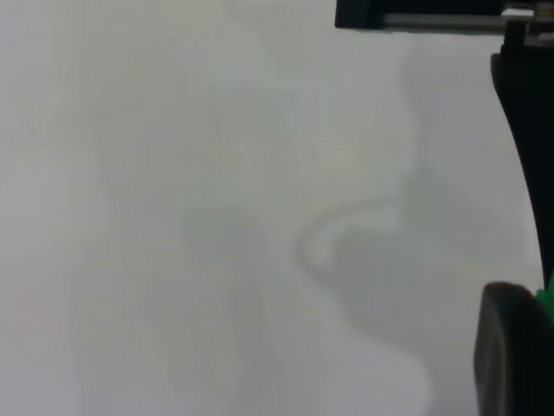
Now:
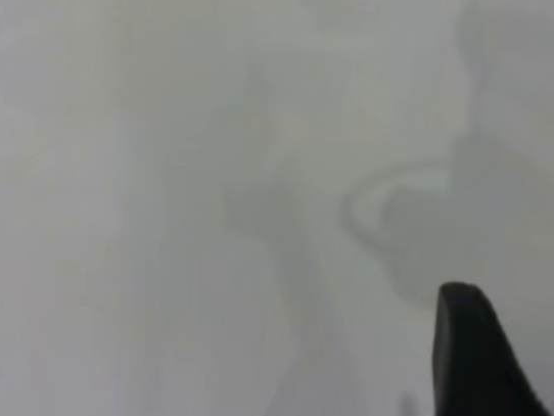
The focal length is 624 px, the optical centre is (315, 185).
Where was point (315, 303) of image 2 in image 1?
[270, 335]
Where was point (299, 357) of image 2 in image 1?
[254, 389]
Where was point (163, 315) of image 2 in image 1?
[118, 348]
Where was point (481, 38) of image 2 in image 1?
[429, 84]
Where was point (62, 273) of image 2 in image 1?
[17, 307]
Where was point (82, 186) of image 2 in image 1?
[40, 220]
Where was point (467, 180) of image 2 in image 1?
[416, 217]
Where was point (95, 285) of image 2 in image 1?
[51, 319]
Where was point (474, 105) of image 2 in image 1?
[423, 147]
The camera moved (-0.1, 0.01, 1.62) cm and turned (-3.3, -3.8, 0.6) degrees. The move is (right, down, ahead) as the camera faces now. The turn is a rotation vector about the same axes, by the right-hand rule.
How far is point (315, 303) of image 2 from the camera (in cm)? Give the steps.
Match in image 1: (270, 335)
Lens distortion: small
Without the rotation = (270, 335) rotated by (3.3, 3.8, -0.6) degrees = (313, 297)
Shift in y = 297 - 303 = -6 px, too small to triangulate
Depth ≈ 35.1 cm
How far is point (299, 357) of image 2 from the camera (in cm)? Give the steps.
Match in image 1: (254, 389)
Lens distortion: small
Without the rotation = (254, 389) rotated by (3.3, 3.8, -0.6) degrees = (298, 350)
Shift in y = 350 - 357 = -7 px, too small to triangulate
Depth ≈ 34.0 cm
